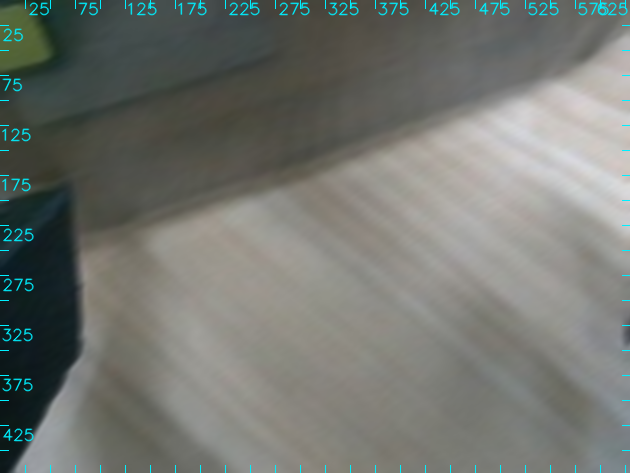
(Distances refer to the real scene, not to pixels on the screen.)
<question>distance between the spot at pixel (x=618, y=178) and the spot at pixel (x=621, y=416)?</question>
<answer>~44 mm</answer>
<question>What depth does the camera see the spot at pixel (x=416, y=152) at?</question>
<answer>~131 mm</answer>
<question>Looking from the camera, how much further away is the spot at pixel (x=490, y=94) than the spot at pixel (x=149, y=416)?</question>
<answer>~27 mm</answer>
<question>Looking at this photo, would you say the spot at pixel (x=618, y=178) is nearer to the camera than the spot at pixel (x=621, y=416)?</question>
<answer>No</answer>
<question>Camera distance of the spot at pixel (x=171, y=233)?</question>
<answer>~121 mm</answer>
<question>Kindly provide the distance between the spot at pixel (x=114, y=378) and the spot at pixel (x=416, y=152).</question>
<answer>~67 mm</answer>
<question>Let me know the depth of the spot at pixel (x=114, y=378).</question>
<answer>~109 mm</answer>
